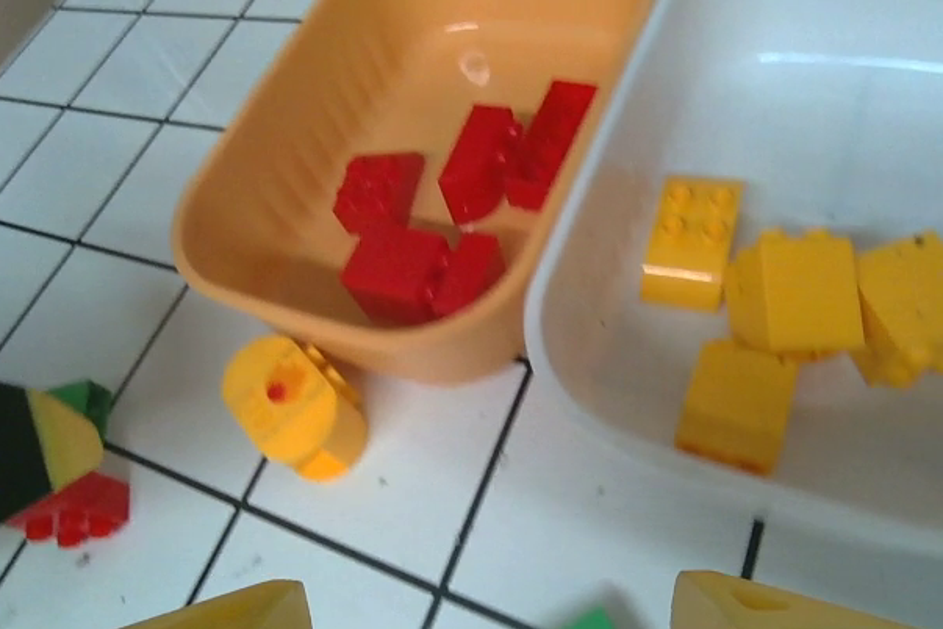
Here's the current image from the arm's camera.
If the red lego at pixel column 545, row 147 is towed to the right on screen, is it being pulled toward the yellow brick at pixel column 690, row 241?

yes

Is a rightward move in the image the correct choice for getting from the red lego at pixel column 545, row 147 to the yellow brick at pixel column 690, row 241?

yes

